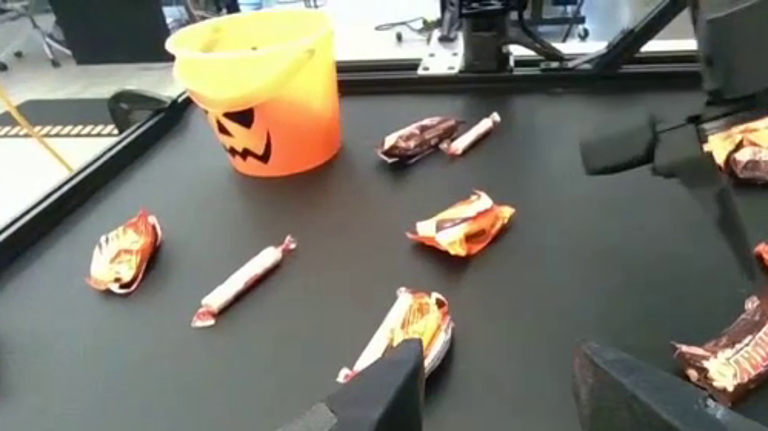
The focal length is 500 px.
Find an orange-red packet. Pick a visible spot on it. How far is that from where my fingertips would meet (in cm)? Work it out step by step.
Where the fingertips would meet: at (497, 368), depth ≈ 11.0 cm
Orange-red packet: at (459, 231), depth ≈ 35.3 cm
Ahead = object depth - fingertip depth = 35.3 - 11.0 = 24.3 cm
Right of the fingertips ≈ -0.5 cm
Down from the fingertips ≈ -5.4 cm
Total distance = √(ahead² + right² + down²) = √(24.3² + (-0.5)² + (-5.4)²) = 24.9 cm
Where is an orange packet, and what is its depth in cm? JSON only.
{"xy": [128, 245], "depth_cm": 36.6}
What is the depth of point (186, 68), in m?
0.40
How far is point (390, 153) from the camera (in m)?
0.46
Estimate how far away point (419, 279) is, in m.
0.35
